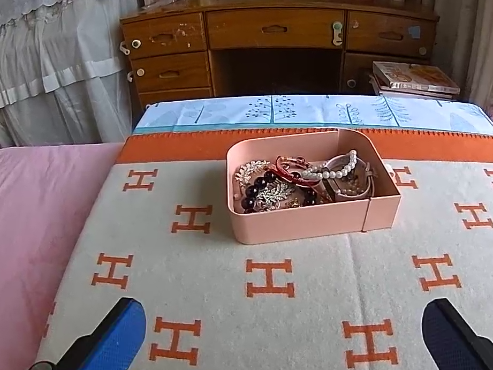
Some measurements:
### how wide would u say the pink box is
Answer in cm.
18.8 cm

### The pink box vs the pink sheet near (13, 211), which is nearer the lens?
The pink box

